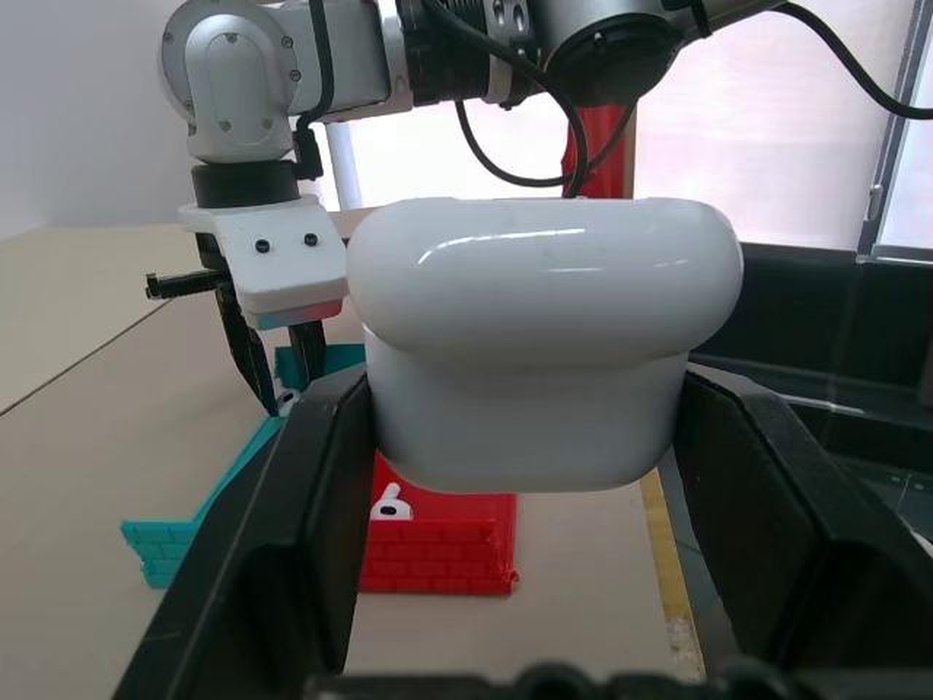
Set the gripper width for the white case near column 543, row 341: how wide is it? 1.9 inches.
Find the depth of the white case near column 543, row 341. 3.0 inches.
